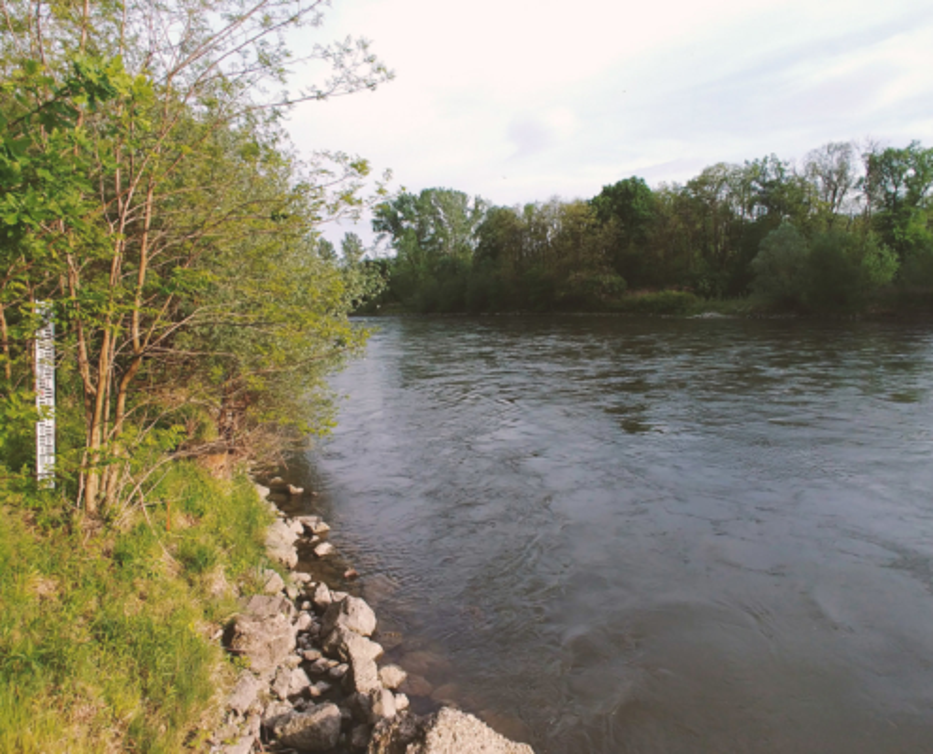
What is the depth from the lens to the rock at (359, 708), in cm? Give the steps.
Opposite edges: (359, 693), (359, 723)
Physical size across the view ≈ 26.2 cm
Apparent size = 723 − 693 = 30 px
Focal length ≈ 640 px
Distance = focal length × physical size / apparent size = 640 × 26.2 / 30 = 558.9 cm
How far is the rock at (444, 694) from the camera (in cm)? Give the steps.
Opposite edges: (431, 696), (458, 696)
Physical size across the view ≈ 26.6 cm
Apparent size = 458 − 431 = 27 px
Distance = focal length × physical size / apparent size = 640 × 26.6 / 27 = 630.5 cm
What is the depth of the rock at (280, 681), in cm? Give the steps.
Opposite edges: (284, 667), (278, 699)
Physical size across the view ≈ 29.7 cm
Apparent size = √((284 − 278)² + (699 − 667)²) = 33 px
Distance = focal length × physical size / apparent size = 640 × 29.7 / 33 = 576.0 cm
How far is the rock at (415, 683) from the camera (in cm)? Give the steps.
Opposite edges: (405, 681), (432, 692)
Physical size across the view ≈ 29.2 cm
Apparent size = √((432 − 405)² + (692 − 681)²) = 29 px
Distance = focal length × physical size / apparent size = 640 × 29.2 / 29 = 644.4 cm
